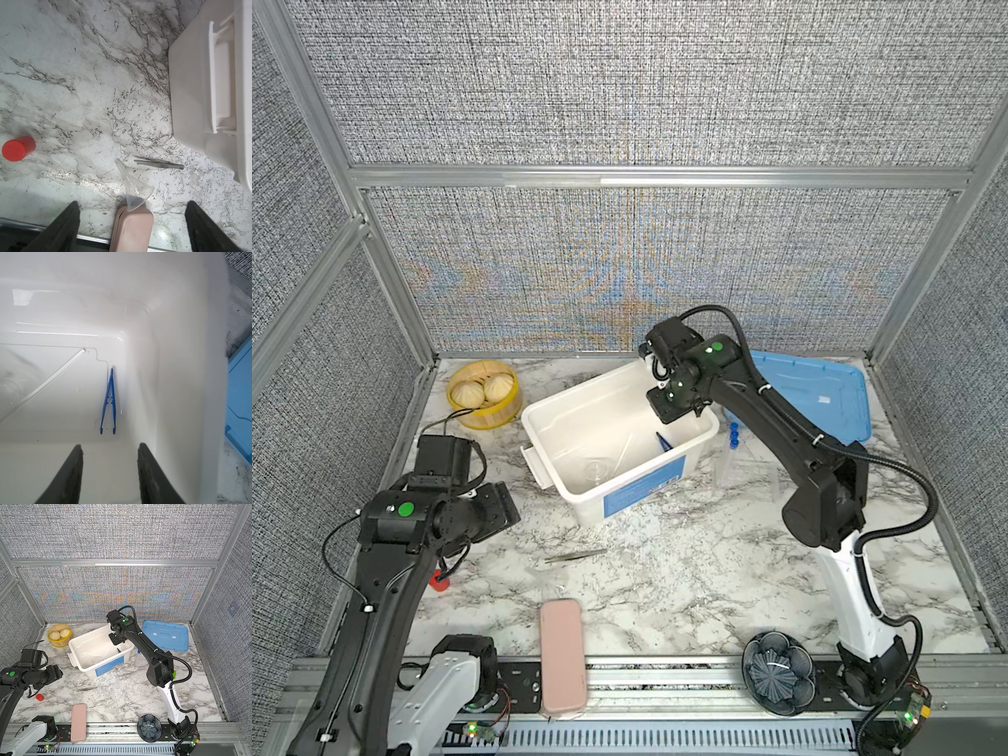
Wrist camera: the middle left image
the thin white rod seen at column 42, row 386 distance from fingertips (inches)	7.2
